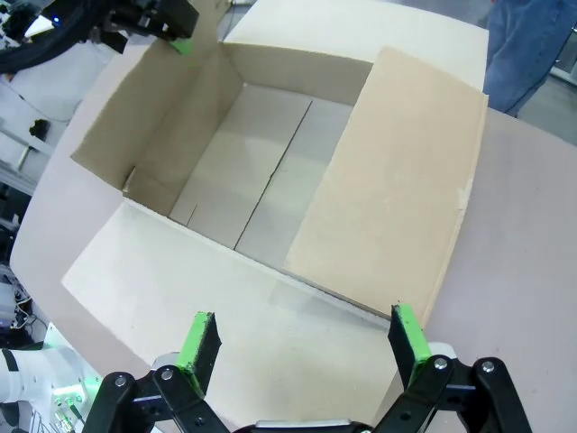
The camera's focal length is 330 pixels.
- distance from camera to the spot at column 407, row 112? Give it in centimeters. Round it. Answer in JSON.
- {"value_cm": 27}
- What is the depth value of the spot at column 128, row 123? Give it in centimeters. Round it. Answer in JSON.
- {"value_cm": 32}
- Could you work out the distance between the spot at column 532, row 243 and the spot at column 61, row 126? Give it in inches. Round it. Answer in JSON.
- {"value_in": 109}
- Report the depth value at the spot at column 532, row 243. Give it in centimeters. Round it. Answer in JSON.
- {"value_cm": 31}
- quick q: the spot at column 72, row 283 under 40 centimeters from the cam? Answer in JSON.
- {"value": true}
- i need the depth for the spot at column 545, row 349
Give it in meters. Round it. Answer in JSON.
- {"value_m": 0.27}
